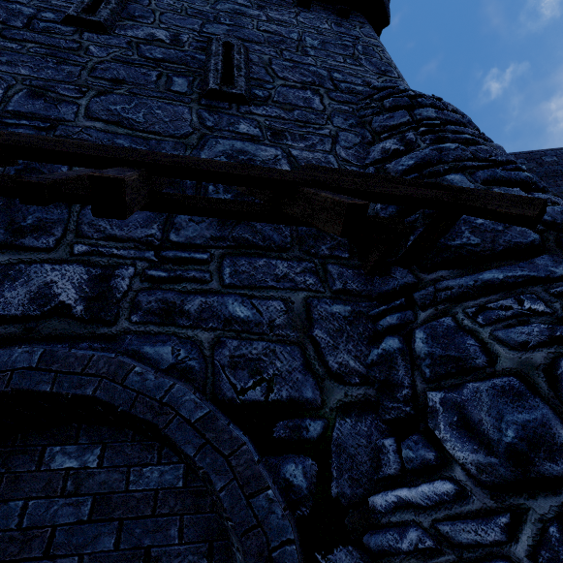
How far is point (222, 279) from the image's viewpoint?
270 cm

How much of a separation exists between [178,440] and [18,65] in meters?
4.88

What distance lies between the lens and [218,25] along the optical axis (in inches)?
230

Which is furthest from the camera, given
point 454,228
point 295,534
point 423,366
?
point 454,228

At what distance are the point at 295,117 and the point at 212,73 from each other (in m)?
1.36

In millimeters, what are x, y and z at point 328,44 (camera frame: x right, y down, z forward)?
(978, -4929, 6549)

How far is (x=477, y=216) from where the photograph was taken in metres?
2.31

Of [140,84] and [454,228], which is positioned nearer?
[454,228]

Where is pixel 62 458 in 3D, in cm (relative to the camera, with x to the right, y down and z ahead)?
(-184, 149, 253)

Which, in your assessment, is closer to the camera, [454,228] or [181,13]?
[454,228]

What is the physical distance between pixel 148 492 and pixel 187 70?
536 centimetres

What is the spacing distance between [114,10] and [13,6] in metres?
1.41

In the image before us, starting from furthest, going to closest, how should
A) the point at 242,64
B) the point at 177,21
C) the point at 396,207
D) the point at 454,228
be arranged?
the point at 177,21 > the point at 242,64 > the point at 396,207 > the point at 454,228

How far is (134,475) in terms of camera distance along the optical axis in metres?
2.59

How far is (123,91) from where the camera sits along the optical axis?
396 cm

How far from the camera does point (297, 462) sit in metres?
2.03

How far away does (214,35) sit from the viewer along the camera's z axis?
18.2 ft

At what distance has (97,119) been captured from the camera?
3.53 m

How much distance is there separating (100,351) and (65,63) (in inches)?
164

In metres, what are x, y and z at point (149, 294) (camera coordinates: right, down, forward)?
(-1.06, 0.11, 2.47)

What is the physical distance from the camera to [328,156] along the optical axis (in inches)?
164

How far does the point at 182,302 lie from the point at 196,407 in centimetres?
85

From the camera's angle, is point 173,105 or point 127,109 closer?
point 127,109
